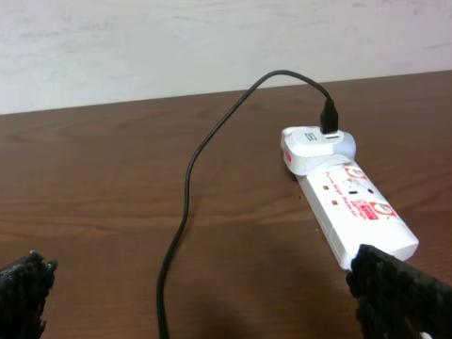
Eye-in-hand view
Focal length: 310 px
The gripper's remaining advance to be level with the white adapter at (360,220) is 6 inches.
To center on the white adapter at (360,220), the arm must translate right.
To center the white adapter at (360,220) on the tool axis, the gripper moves 6 inches right and 3 inches down.
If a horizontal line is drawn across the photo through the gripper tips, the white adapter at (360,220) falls above it.
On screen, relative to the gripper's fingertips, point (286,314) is lower.
